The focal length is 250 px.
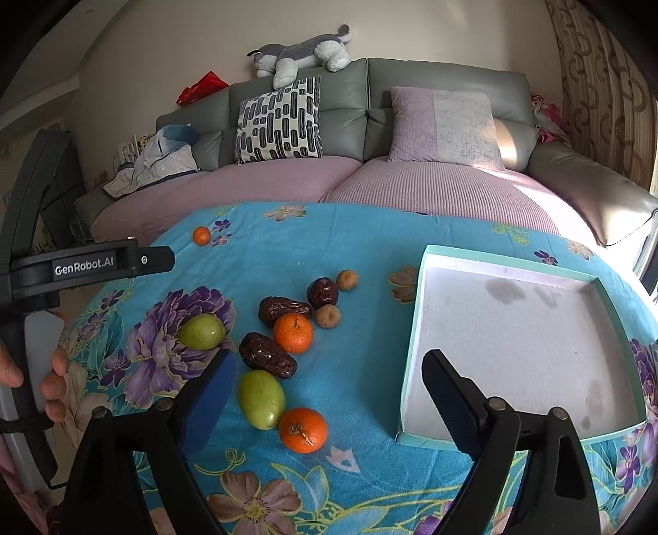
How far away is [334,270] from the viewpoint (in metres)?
0.334

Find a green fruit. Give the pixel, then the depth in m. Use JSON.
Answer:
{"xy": [262, 398], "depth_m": 0.174}

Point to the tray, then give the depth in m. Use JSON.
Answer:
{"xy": [411, 353], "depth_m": 0.189}

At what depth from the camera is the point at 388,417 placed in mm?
177

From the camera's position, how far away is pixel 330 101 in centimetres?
92.1

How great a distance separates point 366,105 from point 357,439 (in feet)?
3.974

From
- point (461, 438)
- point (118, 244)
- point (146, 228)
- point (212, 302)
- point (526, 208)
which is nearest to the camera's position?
point (461, 438)

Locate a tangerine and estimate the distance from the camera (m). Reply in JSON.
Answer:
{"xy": [303, 430], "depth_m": 0.154}

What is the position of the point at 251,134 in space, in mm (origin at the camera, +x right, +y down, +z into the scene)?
(-317, -614, 876)

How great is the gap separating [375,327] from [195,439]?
211 millimetres

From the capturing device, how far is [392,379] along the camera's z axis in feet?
0.670

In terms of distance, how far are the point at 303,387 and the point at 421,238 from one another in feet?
0.936

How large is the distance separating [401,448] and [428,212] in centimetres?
43.6

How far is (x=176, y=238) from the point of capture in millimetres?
462

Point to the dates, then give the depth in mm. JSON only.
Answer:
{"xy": [267, 354], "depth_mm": 206}

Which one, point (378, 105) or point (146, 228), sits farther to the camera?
point (378, 105)

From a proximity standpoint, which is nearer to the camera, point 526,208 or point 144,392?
point 144,392

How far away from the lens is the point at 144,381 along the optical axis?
0.212 metres

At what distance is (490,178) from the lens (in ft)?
1.803

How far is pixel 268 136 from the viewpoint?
2.828ft

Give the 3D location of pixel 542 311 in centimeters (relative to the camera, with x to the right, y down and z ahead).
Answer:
(26.2, 3.5, 22.3)
